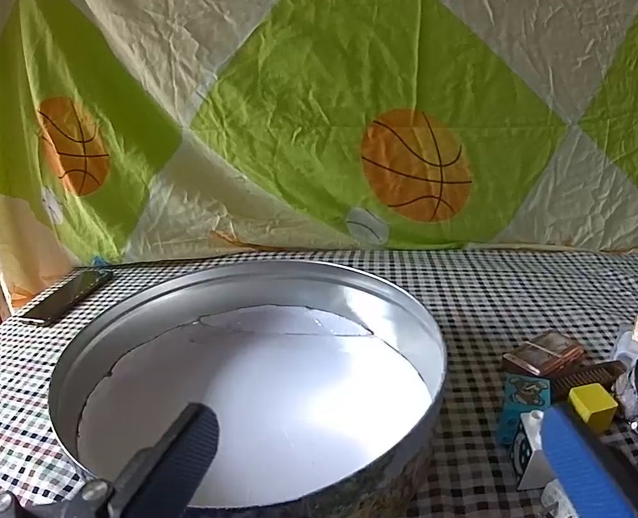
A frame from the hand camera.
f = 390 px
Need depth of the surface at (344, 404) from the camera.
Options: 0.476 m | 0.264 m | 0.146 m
0.264 m
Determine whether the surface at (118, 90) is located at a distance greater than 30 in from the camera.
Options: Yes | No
No
